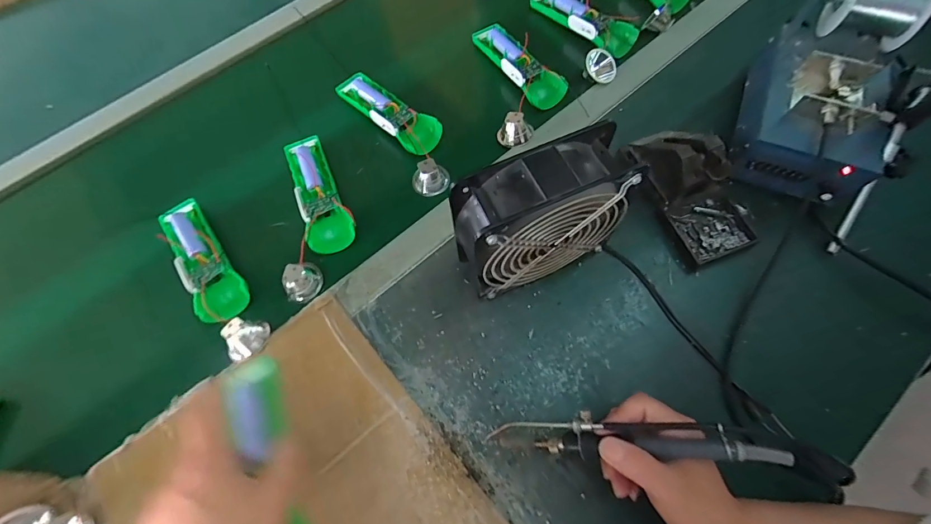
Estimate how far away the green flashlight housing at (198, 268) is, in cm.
45.8
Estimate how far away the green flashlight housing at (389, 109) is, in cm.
52.9
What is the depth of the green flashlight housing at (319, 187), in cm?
48.8
